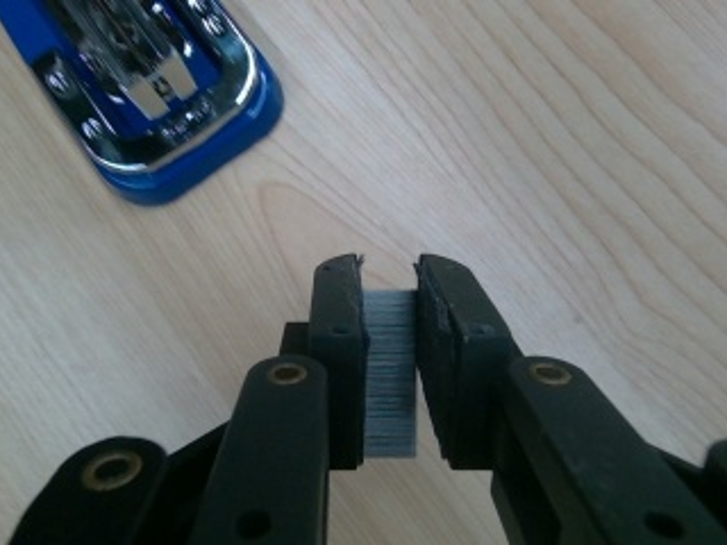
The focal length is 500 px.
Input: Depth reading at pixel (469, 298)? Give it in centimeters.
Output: From the lens, pixel (469, 298) is about 8.4 cm away.
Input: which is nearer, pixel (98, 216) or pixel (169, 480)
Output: Between pixel (98, 216) and pixel (169, 480), the one more in the foreground is pixel (169, 480).
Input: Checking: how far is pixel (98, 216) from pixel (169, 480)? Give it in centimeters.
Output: A straight line from pixel (98, 216) to pixel (169, 480) would be 11.0 cm long.
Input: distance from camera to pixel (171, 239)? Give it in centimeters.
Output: The depth of pixel (171, 239) is 14.2 cm.
